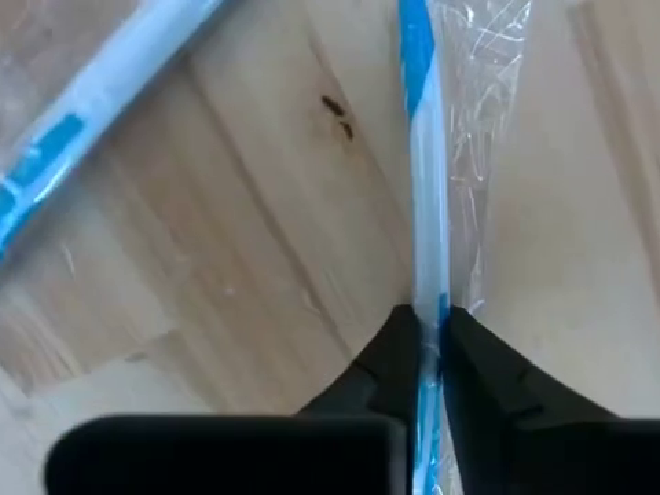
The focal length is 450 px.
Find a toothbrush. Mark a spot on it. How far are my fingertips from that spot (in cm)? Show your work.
Where the fingertips would meet: at (429, 325), depth: about 10.9 cm
Toothbrush: at (135, 52), depth: about 8.6 cm
Ahead = object depth - fingertip depth = 8.6 - 10.9 = -2.3 cm
Right of the fingertips: about -6.0 cm
Down from the fingertips: about -5.7 cm
Distance = sqrt(ahead^2 + right^2 + down^2) = sqrt((-2.3)^2 + (-6.0)^2 + (-5.7)^2) = 8.6 cm
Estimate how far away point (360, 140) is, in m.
0.098
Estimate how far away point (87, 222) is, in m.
0.099
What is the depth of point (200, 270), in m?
0.105
